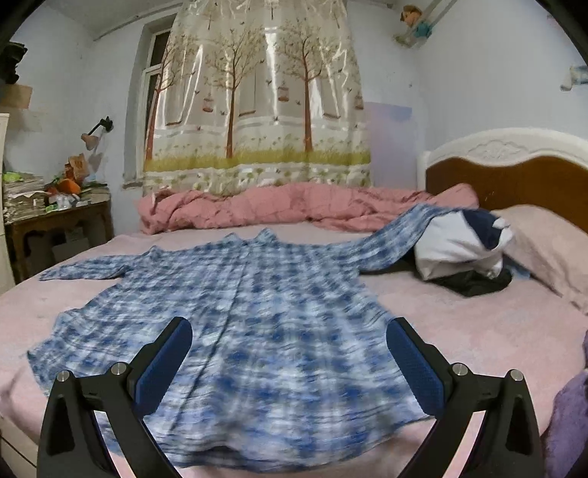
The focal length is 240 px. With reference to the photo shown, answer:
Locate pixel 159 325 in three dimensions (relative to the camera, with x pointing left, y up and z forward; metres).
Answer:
(0.215, -0.136, 0.316)

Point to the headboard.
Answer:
(519, 173)

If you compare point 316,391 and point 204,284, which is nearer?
point 316,391

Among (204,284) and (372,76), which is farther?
(372,76)

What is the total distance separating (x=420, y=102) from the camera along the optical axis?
1.464 meters

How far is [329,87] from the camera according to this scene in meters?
1.384

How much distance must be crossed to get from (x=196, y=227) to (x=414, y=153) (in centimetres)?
159.1

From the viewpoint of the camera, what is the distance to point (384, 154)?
153.9 cm

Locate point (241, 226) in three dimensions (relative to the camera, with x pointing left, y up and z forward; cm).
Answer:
(26.7, 6.5, 118.3)

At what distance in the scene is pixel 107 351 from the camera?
0.739ft

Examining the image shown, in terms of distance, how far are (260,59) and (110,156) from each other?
1.354 meters

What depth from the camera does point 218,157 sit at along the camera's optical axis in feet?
4.825

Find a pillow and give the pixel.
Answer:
(549, 249)

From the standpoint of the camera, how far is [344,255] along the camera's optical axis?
63.8 centimetres

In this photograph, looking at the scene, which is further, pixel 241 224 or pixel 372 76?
pixel 372 76

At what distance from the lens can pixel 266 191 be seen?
1277mm

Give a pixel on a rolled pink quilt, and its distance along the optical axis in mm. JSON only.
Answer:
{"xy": [290, 207], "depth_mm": 1252}

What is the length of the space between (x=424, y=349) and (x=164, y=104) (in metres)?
1.764

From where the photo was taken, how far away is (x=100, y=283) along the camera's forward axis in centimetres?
46.9

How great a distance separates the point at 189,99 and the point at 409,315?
65.81 inches
